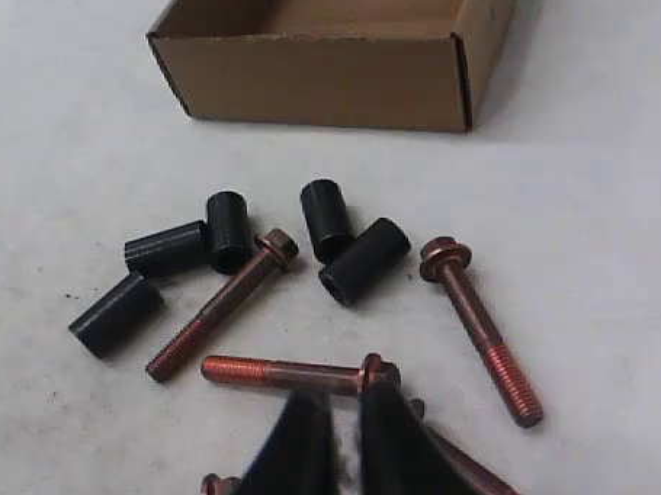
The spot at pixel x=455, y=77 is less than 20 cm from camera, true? Nope
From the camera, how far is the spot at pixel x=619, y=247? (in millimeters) ~267 mm
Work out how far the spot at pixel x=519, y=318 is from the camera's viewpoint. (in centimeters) ~25.9 cm
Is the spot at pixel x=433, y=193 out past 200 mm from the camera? Yep
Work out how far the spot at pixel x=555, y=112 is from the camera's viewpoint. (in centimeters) ~31.6 cm
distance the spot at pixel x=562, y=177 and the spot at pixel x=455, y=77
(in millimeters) ~60 mm
